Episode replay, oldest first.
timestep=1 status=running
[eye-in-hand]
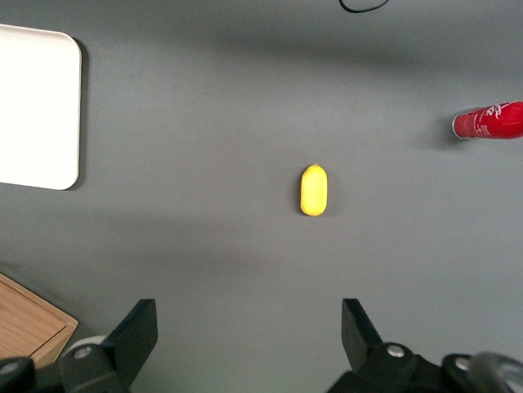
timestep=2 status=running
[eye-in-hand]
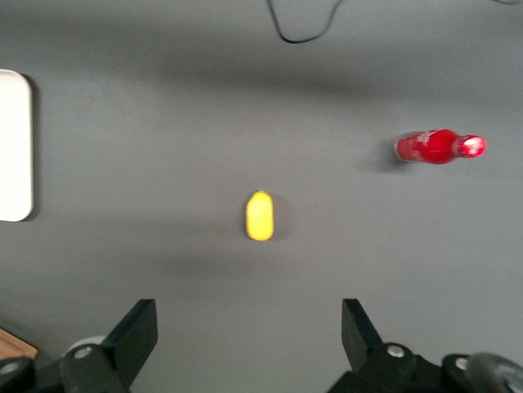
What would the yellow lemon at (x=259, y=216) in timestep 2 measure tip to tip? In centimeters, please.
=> Roughly 8.6 cm
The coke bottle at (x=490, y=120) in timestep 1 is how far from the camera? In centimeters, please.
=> Roughly 44.9 cm
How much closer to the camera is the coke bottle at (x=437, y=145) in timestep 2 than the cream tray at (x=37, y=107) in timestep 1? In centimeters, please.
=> 11.0 cm
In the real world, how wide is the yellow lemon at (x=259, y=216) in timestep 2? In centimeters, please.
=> Roughly 4.9 cm
